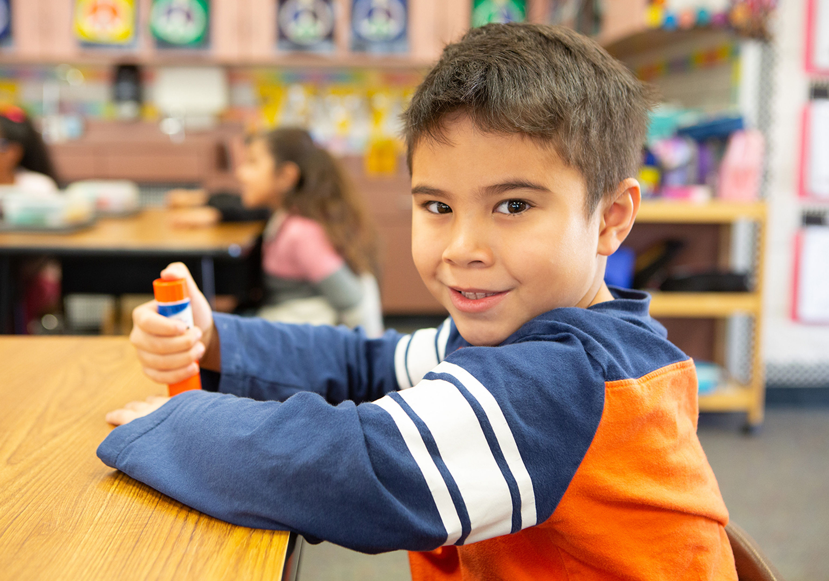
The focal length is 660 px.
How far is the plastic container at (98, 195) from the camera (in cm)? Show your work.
Edge pixels: (66, 191), (139, 191)
Real span ~ 28.2 cm
Span in the image = 139 - 66 = 73 px
Distance from the camera = focal length * real span / span in the image = 660 * 28.2 / 73 = 255.0 cm
